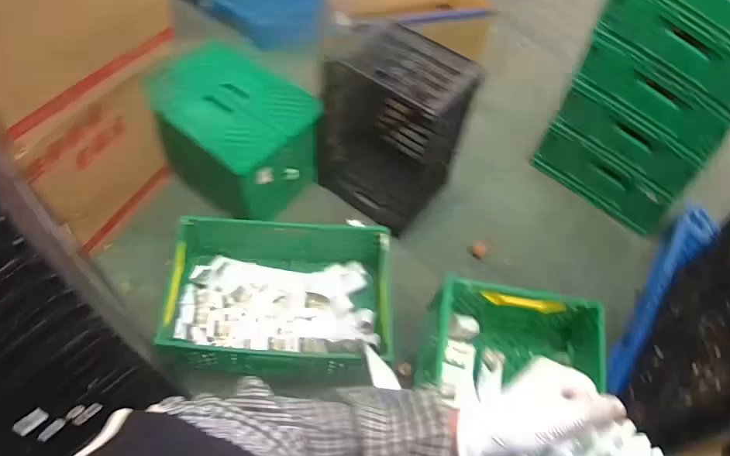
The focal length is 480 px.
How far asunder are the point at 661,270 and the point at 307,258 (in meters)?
1.28

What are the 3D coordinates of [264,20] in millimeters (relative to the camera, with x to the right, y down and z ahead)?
(-449, -935, 1961)

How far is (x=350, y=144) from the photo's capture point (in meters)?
1.50

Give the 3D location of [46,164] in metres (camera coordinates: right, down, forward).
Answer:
(-0.795, -0.143, 0.989)

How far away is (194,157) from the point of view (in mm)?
1429

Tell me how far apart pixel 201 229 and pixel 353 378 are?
0.62 metres

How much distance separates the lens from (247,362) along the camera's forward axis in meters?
1.23

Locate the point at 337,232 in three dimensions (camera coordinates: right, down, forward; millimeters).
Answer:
(-81, 13, 1388)

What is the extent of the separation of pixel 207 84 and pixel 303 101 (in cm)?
34.1

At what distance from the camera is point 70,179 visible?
3.615 feet

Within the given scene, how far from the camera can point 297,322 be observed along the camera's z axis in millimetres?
1352

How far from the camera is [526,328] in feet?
3.65

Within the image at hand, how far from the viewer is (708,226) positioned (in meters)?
1.36

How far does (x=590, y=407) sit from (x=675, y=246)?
157.5 cm

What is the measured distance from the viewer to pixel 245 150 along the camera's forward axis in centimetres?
127.4

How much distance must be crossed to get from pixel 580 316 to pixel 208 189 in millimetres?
1165

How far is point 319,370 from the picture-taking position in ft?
4.03
